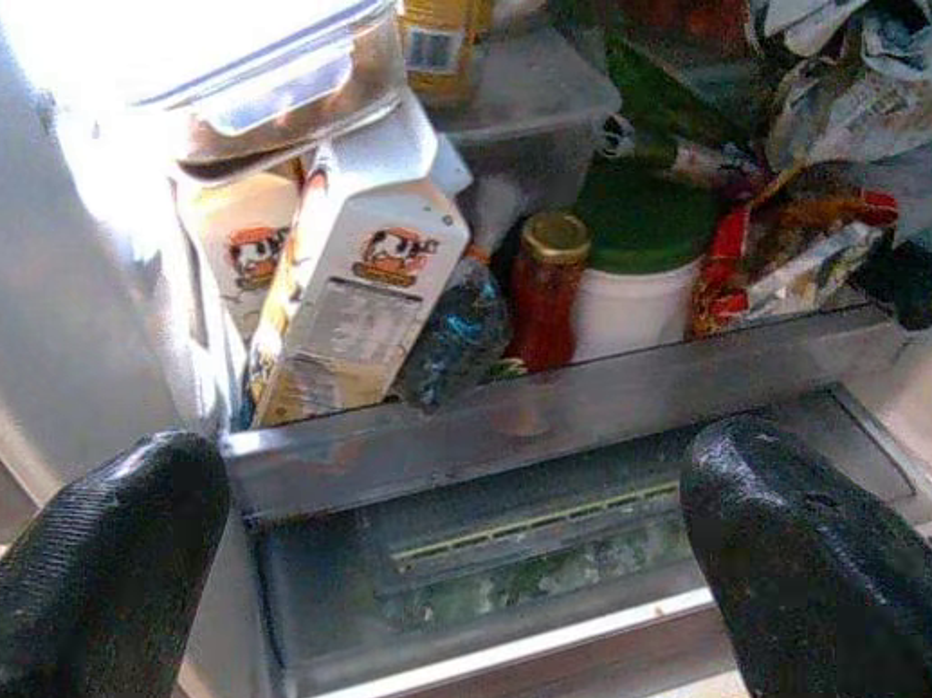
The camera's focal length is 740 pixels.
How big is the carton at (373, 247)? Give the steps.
Actual size ≈ 17.3 cm
Edges: (319, 414), (419, 109)
Size in pixels = √((419 − 319)² + (414 − 109)²) = 321 px
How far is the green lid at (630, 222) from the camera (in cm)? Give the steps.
Actual size ≈ 7.9 cm
Edges: (578, 205), (706, 247)
Size in pixels = √((706 − 578)² + (247 − 205)²) = 135 px
Depth = focal length × actual size / size in pixels = 740 × 7.9 / 135 = 43.3 cm
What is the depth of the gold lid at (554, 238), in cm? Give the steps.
Actual size ≈ 3.7 cm
Edges: (521, 238), (590, 238)
Size in pixels = 590 − 521 = 69 px
Depth = focal length × actual size / size in pixels = 740 × 3.7 / 69 = 39.7 cm
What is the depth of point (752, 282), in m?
0.431
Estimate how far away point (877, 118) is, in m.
0.390
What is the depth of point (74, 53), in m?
0.291
